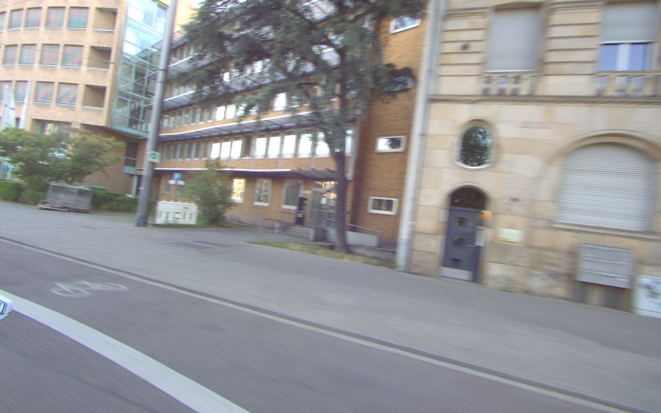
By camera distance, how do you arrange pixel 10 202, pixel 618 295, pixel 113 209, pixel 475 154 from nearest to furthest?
1. pixel 618 295
2. pixel 475 154
3. pixel 10 202
4. pixel 113 209

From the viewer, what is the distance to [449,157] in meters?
10.5

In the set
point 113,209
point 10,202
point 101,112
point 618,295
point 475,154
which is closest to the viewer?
point 618,295

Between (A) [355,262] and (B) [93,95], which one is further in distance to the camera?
(B) [93,95]

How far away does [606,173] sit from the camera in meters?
9.65

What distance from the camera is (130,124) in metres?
42.0

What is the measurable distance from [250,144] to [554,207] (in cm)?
2239

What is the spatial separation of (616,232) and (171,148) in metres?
33.8

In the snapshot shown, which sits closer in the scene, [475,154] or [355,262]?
[355,262]

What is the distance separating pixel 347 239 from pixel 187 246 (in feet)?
25.6

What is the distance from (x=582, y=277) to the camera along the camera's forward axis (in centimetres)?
921

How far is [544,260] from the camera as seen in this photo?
970cm

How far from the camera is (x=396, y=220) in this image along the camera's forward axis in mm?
16812

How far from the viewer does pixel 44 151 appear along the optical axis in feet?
64.8

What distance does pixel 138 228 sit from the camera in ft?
43.5

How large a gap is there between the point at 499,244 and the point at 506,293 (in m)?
1.34

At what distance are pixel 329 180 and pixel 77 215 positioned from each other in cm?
1223

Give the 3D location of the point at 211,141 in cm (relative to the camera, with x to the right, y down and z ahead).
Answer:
(-990, -588, 2798)

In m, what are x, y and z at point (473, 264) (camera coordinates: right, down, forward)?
(4.45, 1.46, 10.65)

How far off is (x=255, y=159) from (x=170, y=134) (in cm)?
1486

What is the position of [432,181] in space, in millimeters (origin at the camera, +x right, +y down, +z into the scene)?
(3152, -1049, 10682)

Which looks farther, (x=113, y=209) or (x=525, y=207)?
(x=113, y=209)

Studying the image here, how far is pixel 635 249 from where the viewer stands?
9.09 metres
